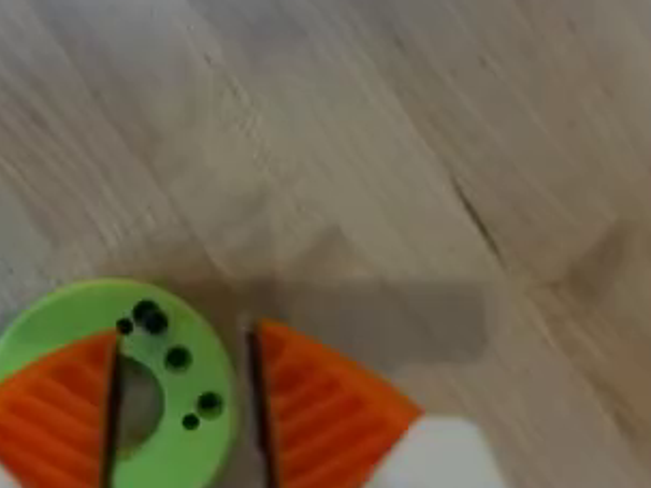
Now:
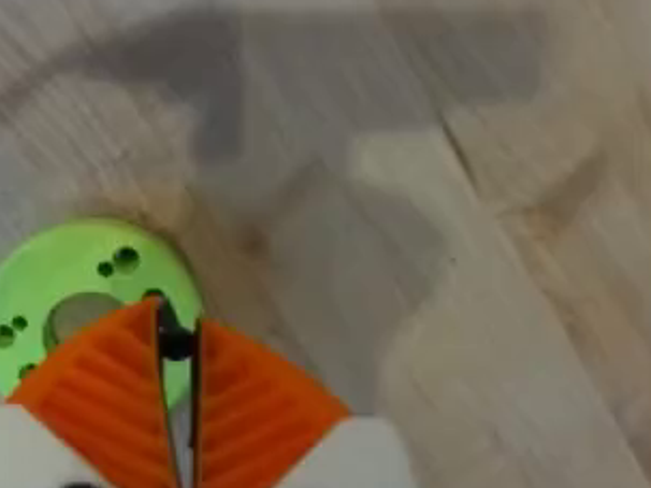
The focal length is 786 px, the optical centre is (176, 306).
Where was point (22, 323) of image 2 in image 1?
hidden
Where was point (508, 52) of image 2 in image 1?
[518, 126]
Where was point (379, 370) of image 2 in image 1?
hidden
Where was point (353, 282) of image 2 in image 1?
[380, 362]
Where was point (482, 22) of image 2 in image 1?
[490, 97]
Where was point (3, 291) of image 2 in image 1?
out of view
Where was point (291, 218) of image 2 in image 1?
[311, 291]
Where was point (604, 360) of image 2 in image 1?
out of view
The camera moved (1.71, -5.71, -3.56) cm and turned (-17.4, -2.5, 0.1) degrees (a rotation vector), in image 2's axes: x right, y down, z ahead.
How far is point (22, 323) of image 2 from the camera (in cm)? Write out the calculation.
Match in image 1: hidden, so can't triangulate
Depth by eye ≈ 30.8 cm
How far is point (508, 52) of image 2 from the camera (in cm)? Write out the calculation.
Match in image 1: (518, 126)
Lens distortion: small
Corrected for the turn = (518, 126) rotated by (17.4, 2.5, -0.1) degrees = (608, -162)
Shift in y = -162 - 52 = -214 px
Pixels from centre = -162 - 306 = -468 px
Depth = (focal length * move down - pixels from centre * move ahead) / shift = (786 * (-5.71) - (-468) * (-3.56)) / (-214) = (-4488.06 - 1666.08) / (-214) = -6154.14 / (-214) = 28.8 cm
